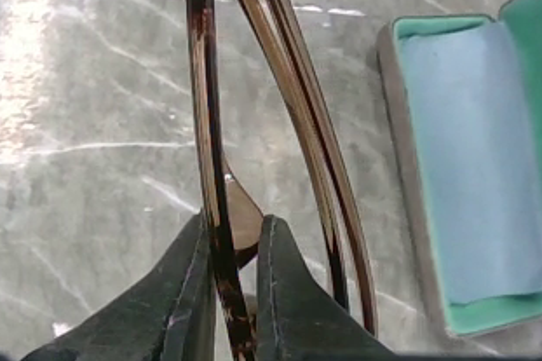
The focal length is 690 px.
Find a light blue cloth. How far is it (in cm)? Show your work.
Position in the image: (471, 121)
Edges: (456, 33), (501, 295)
Size in the image = √((501 - 456)² + (295 - 33)²) = 266 px
True size ≈ 13.6 cm
Distance = focal length · true size / size in the image = 690 · 13.6 / 266 = 35.3 cm
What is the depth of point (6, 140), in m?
0.33
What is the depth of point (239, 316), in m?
0.14
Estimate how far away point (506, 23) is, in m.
0.36
